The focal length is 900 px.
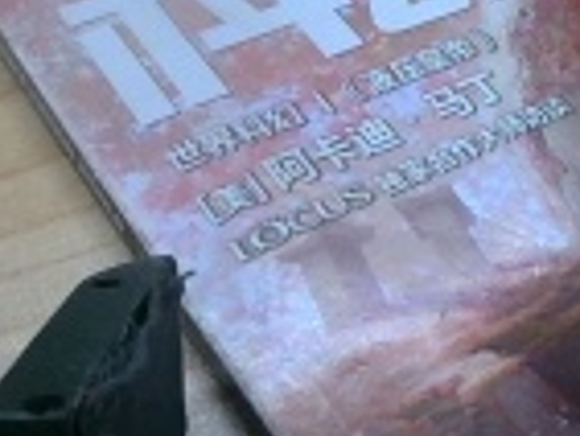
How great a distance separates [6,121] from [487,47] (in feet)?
0.25

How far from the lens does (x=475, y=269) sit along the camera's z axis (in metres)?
0.12

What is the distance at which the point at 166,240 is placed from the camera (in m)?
0.12

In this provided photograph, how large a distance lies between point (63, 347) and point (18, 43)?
0.08 metres

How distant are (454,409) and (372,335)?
0.047 ft

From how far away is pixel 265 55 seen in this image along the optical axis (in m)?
0.14

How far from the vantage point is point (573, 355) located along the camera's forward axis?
11.2 centimetres

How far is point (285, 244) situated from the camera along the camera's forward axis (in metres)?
0.12

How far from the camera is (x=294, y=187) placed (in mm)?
128

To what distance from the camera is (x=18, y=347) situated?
112 millimetres

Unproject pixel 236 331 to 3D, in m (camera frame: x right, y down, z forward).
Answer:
(-0.007, 0.014, 0.113)

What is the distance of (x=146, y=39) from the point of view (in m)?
0.14

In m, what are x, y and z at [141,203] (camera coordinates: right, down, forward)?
(-0.020, -0.002, 0.125)

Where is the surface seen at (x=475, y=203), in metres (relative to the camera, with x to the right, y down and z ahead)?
(0.027, -0.002, 0.128)

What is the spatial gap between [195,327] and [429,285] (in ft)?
0.10

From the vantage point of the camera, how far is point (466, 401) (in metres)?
0.11

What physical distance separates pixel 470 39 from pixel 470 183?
0.03m

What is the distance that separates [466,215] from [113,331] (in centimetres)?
6.4
